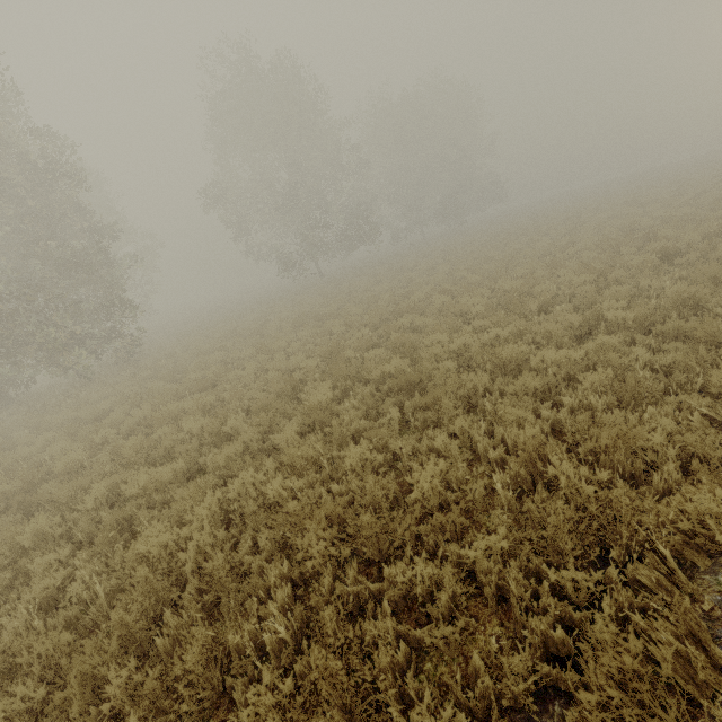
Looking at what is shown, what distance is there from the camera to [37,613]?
4500 mm

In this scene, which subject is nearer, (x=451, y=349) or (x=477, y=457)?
(x=477, y=457)

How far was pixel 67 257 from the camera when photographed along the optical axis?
16.1 meters

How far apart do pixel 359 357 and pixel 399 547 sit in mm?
6251

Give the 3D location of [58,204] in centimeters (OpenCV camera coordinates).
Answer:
(-1438, -742, 1714)

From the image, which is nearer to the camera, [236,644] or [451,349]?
[236,644]

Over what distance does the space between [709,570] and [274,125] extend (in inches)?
1311

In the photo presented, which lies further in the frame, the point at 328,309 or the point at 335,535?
the point at 328,309

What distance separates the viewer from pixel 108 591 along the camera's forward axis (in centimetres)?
463

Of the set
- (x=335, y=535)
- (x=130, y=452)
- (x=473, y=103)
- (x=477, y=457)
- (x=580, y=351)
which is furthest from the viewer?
(x=473, y=103)

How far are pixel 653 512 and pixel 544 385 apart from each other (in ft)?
9.81

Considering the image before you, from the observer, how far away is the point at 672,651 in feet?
7.26

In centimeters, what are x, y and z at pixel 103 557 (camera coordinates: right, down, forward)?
(-367, 281, 514)

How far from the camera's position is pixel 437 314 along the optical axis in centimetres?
1174

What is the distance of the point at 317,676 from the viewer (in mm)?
2533

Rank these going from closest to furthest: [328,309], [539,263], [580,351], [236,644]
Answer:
1. [236,644]
2. [580,351]
3. [539,263]
4. [328,309]

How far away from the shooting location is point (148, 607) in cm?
403

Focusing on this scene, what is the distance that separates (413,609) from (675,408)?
4289mm

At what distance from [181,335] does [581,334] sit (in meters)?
25.0

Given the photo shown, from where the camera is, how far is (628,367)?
5.86m

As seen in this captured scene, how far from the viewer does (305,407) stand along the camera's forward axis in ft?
24.4
